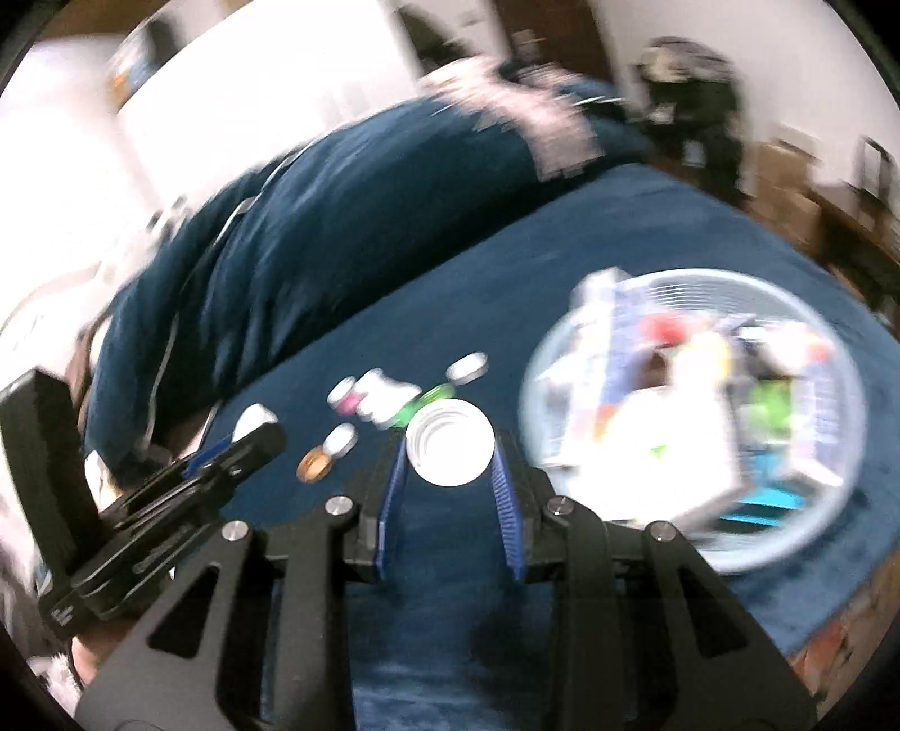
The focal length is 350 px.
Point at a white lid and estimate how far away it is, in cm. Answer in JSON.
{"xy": [448, 437], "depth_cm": 11.8}
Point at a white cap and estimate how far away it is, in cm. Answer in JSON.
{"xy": [467, 369], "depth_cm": 36.2}
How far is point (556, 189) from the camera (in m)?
0.600
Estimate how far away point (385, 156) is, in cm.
50.5
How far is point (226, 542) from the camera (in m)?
0.061
